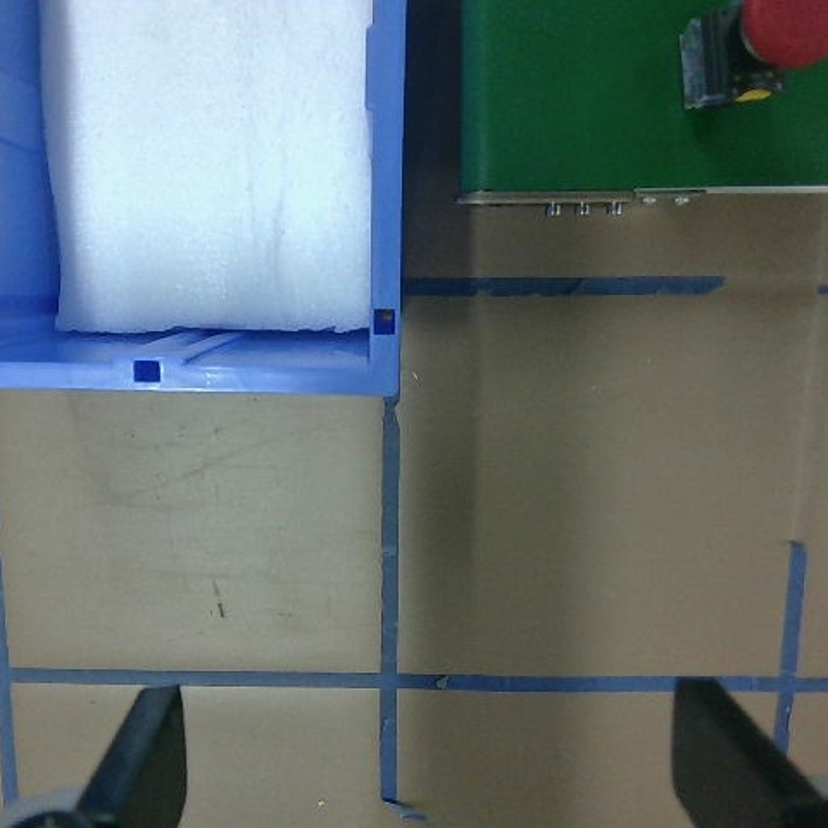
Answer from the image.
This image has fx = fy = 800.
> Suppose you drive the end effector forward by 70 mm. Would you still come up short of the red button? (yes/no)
Yes
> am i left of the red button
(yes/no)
Yes
